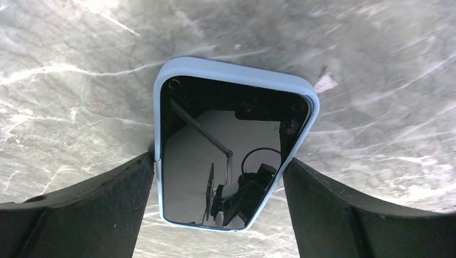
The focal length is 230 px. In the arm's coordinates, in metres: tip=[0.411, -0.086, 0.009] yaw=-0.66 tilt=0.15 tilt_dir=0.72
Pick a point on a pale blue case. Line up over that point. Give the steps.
Pale blue case: at (190, 66)
Where the gripper would land: (217, 157)
Error right in the picture ≈ -0.010 m
Error up in the picture ≈ 0.067 m
Picture right, in the arm's axes = (cos(yaw), sin(yaw)) = (cos(-0.66), sin(-0.66)) = (0.790, -0.613)
Picture up, in the arm's axes = (-sin(yaw), cos(yaw)) = (0.613, 0.790)
Move = error right × picture right + error up × picture up = -0.010 × (0.790, -0.613) + 0.067 × (0.613, 0.790) = (0.033, 0.059) m
New position = tip + move = (0.411, -0.086) + (0.033, 0.059) = (0.444, -0.027) m
Length of the move = √(0.033² + 0.059²) = 0.068 m
Lined up before moving (within 0.02 m)? 0.068 ≥ 0.02, so no
